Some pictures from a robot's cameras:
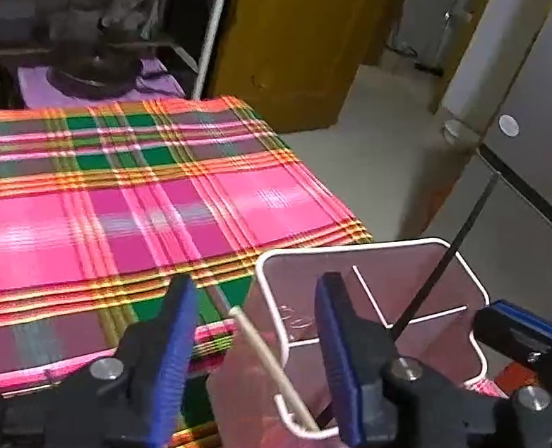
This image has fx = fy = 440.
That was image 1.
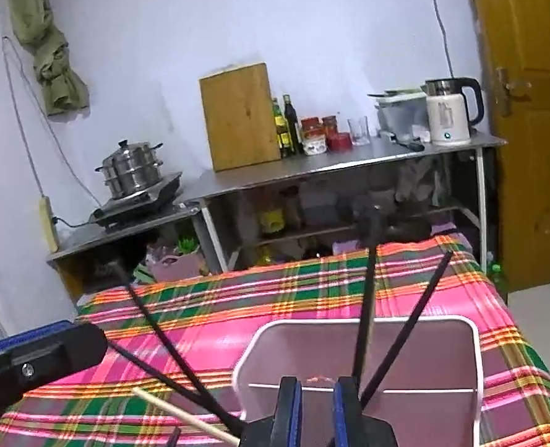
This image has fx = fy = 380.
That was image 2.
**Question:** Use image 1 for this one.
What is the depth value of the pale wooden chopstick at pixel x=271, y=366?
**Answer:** 0.7 feet.

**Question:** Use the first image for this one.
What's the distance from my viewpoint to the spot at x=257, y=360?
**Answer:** 0.7 feet.

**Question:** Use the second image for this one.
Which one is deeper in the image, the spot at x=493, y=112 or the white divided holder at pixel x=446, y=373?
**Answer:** The spot at x=493, y=112.

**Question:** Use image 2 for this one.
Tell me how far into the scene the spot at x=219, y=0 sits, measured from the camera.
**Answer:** 5.0 feet.

